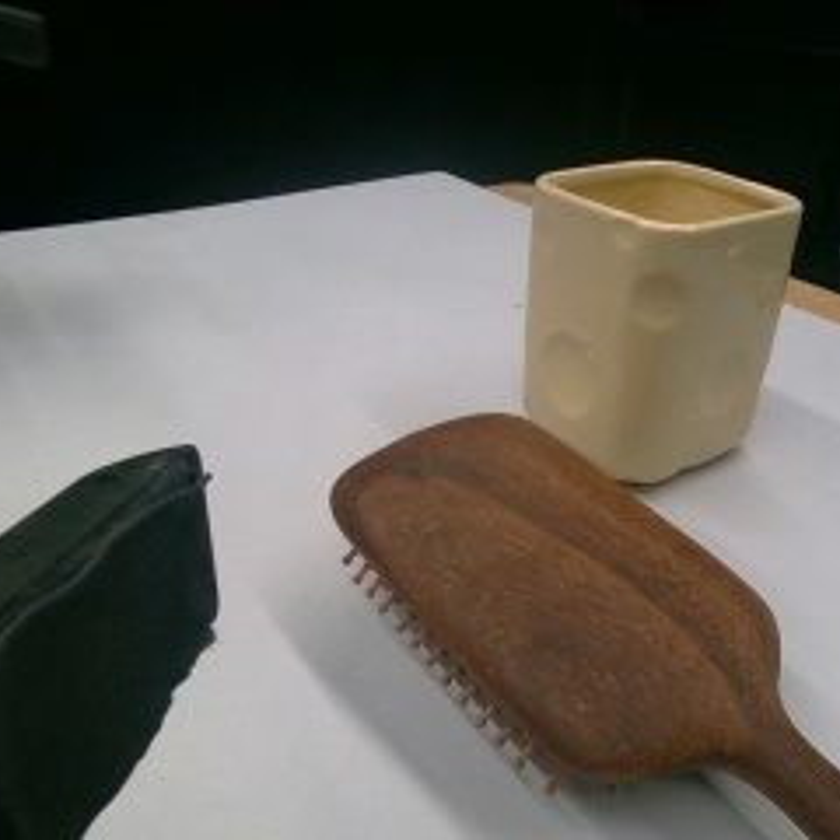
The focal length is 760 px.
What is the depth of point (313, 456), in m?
0.318
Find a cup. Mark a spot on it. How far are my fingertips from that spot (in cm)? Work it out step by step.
Where the fingertips would meet: pixel (577, 464), depth: about 11.2 cm
Cup: pixel (663, 236), depth: about 24.8 cm
Ahead = object depth - fingertip depth = 24.8 - 11.2 = 13.6 cm
Right of the fingertips: about 3.9 cm
Down from the fingertips: about -6.6 cm
Total distance = sqrt(ahead^2 + right^2 + down^2) = sqrt(13.6^2 + 3.9^2 + (-6.6)^2) = 15.6 cm
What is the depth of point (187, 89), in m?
0.766
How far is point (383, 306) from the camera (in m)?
0.456
